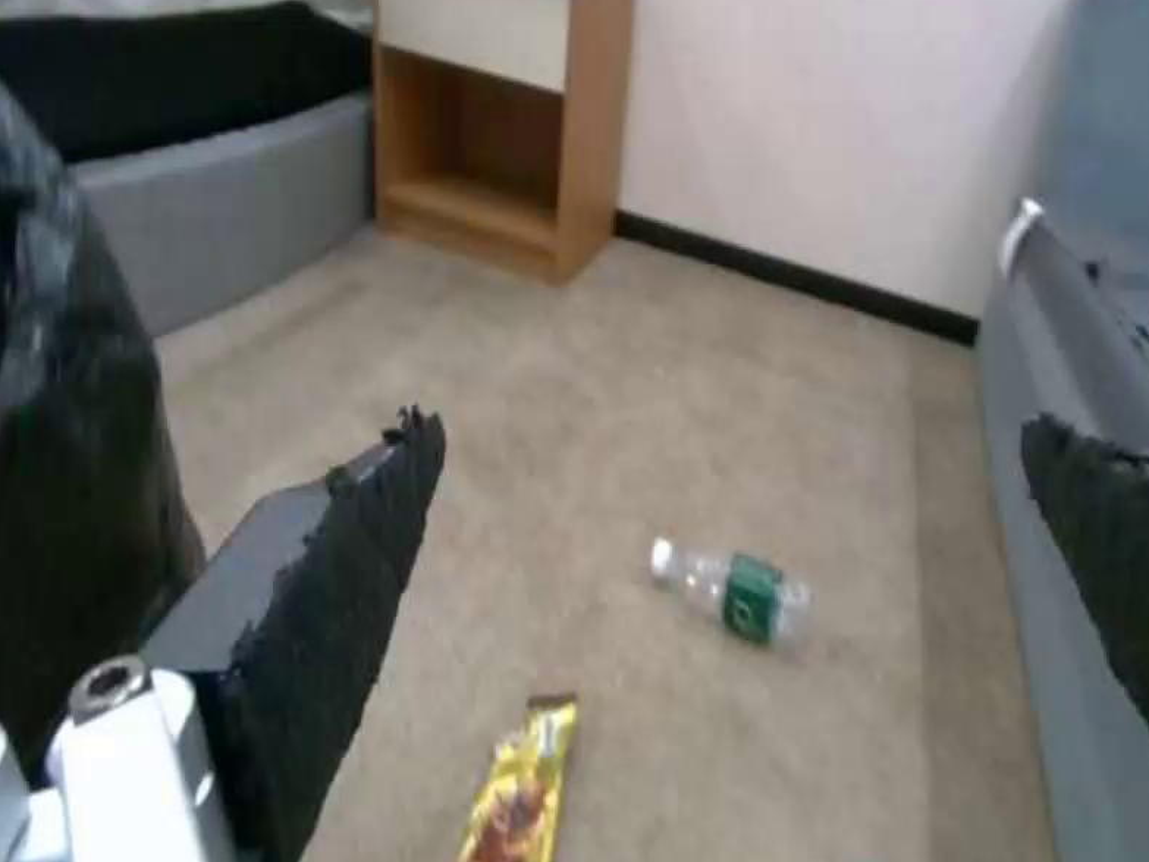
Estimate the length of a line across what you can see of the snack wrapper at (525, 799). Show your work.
True size ≈ 6.7 cm
Edges: (481, 791), (559, 805)
Size in pixels = √((559 - 481)² + (805 - 791)²) = 79 px
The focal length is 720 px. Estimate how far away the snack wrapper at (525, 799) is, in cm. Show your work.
Depth = focal length × true size / size in pixels = 720 × 6.7 / 79 = 61.1 cm
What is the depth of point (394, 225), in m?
1.450
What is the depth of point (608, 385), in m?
1.149
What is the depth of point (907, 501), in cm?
105.6
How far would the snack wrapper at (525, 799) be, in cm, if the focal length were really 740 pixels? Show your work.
Depth = focal length × true size / size in pixels = 740 × 6.7 / 79 = 62.8 cm
